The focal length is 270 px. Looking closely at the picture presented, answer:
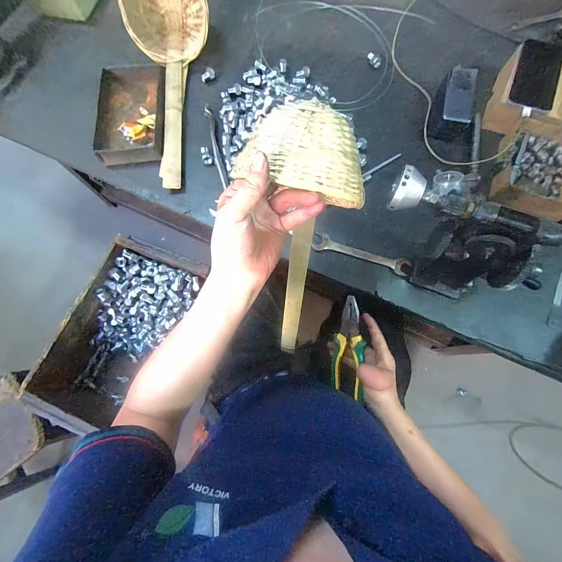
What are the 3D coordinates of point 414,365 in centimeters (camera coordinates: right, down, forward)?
(55.4, 35.1, 110.7)

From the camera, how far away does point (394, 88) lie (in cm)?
58.1

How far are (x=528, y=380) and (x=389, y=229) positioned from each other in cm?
82.4

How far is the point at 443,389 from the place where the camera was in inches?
40.67

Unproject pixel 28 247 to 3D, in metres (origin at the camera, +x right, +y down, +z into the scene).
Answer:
(-0.935, -0.123, 0.990)

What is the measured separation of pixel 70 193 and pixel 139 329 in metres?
0.799

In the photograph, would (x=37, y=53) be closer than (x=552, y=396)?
Yes

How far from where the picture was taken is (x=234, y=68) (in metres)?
0.619

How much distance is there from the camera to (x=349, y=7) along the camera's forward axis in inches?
25.36

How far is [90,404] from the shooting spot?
23.65 inches

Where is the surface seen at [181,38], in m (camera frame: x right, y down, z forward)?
(-0.231, -0.562, 0.620)

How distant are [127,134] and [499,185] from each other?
28.28 inches

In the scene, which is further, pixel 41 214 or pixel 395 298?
pixel 41 214

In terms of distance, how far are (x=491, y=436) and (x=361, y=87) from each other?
114.1 cm

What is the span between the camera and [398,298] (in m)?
0.465

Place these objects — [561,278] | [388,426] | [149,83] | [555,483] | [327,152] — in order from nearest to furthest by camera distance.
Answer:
[327,152] < [388,426] < [561,278] < [149,83] < [555,483]

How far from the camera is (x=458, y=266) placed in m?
0.444

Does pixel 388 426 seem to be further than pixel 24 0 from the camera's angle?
No

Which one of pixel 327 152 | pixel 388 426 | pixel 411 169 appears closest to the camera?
pixel 327 152

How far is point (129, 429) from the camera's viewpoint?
0.274m

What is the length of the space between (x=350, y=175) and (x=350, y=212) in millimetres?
262

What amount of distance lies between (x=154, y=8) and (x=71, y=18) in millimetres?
233

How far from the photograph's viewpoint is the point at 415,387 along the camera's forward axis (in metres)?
1.086
